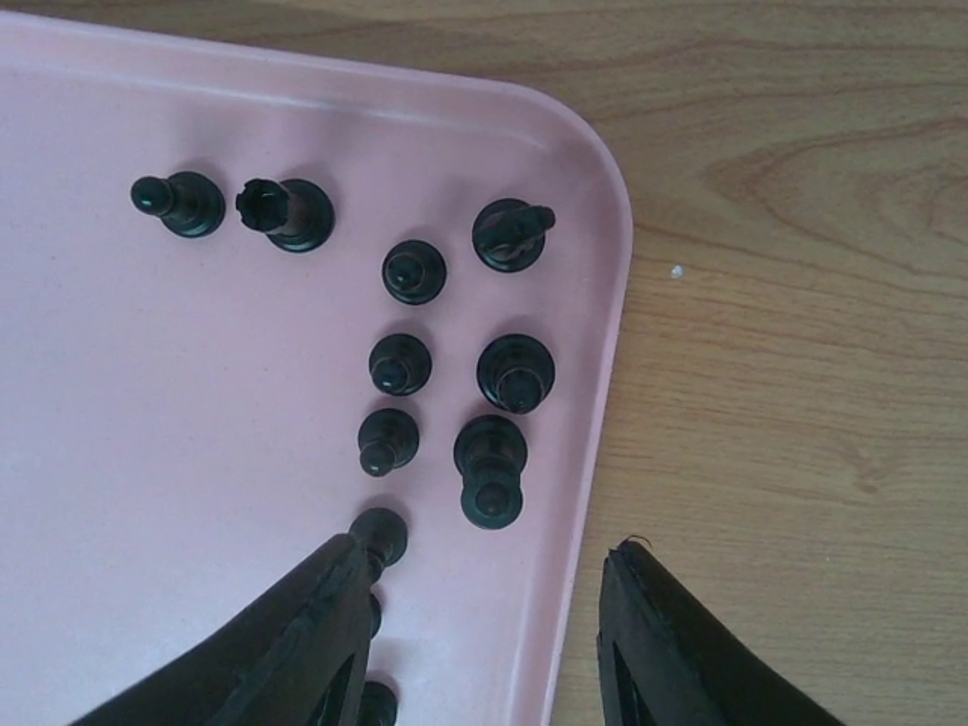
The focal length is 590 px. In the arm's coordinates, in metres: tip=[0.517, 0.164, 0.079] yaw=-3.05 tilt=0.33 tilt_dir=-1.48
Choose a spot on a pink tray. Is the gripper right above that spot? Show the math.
Pink tray: pixel (186, 389)
Going straight down, the gripper lands at: (492, 512)
Error right in the picture ≈ -0.081 m
Error up in the picture ≈ 0.018 m
Picture right, in the arm's axes = (cos(yaw), sin(yaw)) = (cos(-3.05), sin(-3.05)) = (-0.996, -0.091)
Picture up, in the arm's axes = (-sin(yaw), cos(yaw)) = (0.091, -0.996)
Move = error right · picture right + error up · picture up = -0.081 · (-0.996, -0.091) + 0.018 · (0.091, -0.996) = (0.082, -0.011) m
New position = tip + move = (0.517, 0.164) + (0.082, -0.011) = (0.599, 0.153) m
Distance to move = √(0.082² + (-0.011)²) = 0.083 m
Lined up (within 0.02 m)? 0.083 ≥ 0.02, so no
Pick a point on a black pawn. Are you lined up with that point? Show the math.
Black pawn: pixel (183, 200)
Going straight down, the gripper lands at: (492, 512)
Error right in the picture ≈ -0.071 m
Error up in the picture ≈ 0.065 m
Picture right, in the arm's axes = (cos(yaw), sin(yaw)) = (cos(-3.05), sin(-3.05)) = (-0.996, -0.091)
Picture up, in the arm's axes = (-sin(yaw), cos(yaw)) = (0.091, -0.996)
Move = error right · picture right + error up · picture up = -0.071 · (-0.996, -0.091) + 0.065 · (0.091, -0.996) = (0.077, -0.058) m
New position = tip + move = (0.517, 0.164) + (0.077, -0.058) = (0.594, 0.106) m
Distance to move = √(0.077² + (-0.058)²) = 0.096 m
Lined up (within 0.02 m)? 0.096 ≥ 0.02, so no
